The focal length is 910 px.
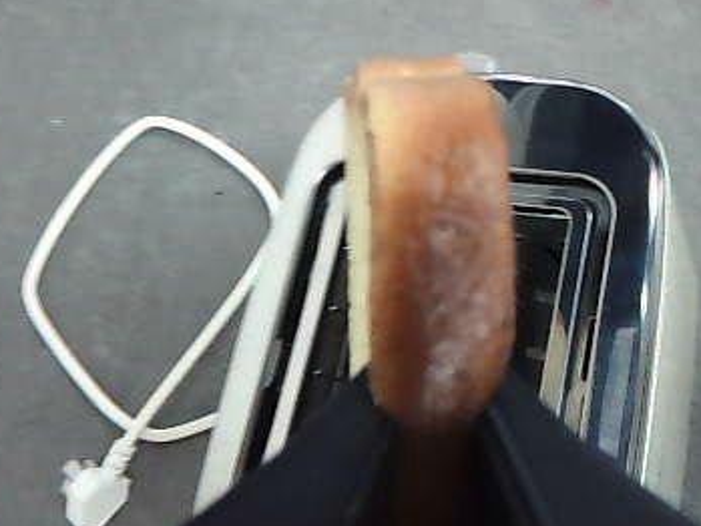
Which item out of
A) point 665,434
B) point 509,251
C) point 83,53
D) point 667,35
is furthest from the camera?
point 83,53

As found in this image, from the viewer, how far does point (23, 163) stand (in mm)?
691

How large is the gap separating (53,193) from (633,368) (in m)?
0.488

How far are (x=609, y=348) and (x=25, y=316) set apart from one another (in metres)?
0.466

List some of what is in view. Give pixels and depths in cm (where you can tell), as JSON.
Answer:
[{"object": "white power cord", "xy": [71, 356]}, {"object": "bread", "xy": [430, 243], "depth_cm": 9.9}]

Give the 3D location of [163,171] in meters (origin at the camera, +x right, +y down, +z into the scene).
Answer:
(-0.127, -0.063, 0.636)

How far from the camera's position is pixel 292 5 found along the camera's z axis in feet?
2.077

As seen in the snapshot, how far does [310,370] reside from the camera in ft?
1.168

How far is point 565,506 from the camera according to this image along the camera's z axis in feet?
0.277

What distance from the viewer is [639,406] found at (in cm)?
29.7

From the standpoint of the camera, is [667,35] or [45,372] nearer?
[667,35]

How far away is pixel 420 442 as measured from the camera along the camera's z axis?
10.6 centimetres

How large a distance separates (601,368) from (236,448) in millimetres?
135

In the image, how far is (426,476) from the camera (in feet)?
0.353

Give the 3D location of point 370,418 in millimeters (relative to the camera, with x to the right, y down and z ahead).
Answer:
(2, 17, 105)

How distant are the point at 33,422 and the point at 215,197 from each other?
185 mm

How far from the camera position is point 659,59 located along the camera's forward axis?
510 mm

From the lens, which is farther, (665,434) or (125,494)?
(125,494)
